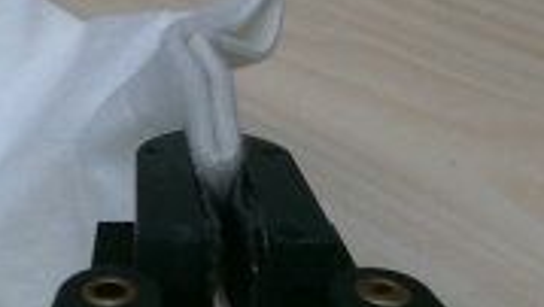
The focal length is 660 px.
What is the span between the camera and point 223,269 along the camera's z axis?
0.309 feet

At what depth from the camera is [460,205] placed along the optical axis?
202 mm

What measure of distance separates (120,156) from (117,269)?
5.5 centimetres

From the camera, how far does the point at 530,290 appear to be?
190mm

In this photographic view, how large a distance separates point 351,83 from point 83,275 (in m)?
0.164

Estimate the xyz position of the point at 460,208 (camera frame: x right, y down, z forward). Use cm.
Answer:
(5.2, 1.6, 20.1)

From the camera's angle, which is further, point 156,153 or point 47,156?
point 47,156

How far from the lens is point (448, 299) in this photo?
18.8cm

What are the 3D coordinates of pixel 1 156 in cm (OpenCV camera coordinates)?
(-6.3, 0.1, 14.7)

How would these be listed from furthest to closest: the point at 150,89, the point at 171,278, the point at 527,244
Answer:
the point at 527,244, the point at 150,89, the point at 171,278

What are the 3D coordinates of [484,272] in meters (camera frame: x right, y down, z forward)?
(0.056, 0.032, 0.192)

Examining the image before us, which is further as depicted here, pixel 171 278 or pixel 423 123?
pixel 423 123

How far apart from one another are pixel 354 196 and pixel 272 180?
0.381 ft

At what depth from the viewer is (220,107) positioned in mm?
99

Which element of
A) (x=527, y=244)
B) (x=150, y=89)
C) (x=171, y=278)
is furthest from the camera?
(x=527, y=244)

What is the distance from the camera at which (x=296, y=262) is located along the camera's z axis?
7.6 cm

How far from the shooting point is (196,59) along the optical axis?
105 mm

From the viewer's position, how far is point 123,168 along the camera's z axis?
0.409 ft

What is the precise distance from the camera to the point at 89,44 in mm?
155

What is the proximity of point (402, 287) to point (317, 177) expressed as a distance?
13.1 centimetres

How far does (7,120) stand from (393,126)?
11.9 centimetres

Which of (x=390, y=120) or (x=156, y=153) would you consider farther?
(x=390, y=120)
